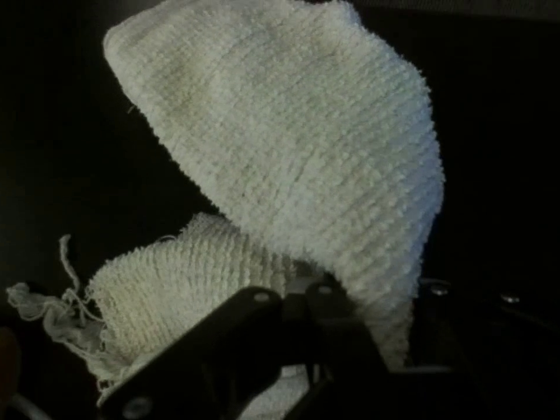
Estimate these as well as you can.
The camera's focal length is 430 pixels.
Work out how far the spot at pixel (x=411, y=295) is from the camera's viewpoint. In this image, the depth of the spot at pixel (x=411, y=295) is roughly 13 cm.
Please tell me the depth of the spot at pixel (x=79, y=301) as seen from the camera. Relative to the camera, the spot at pixel (x=79, y=301) sits at a depth of 23 cm.
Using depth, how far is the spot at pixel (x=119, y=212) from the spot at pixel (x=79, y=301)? The distance from the spot at pixel (x=119, y=212) to the spot at pixel (x=79, y=301) is 5 cm.
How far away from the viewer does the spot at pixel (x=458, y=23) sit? In camera coordinates, the spot at pixel (x=458, y=23) has a depth of 25 cm.
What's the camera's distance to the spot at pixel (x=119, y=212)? The spot at pixel (x=119, y=212) lies at roughly 23 cm from the camera.
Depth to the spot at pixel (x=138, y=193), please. Seen from the camera, the spot at pixel (x=138, y=193) lies at a depth of 23 cm.
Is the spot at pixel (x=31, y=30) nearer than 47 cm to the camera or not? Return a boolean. True
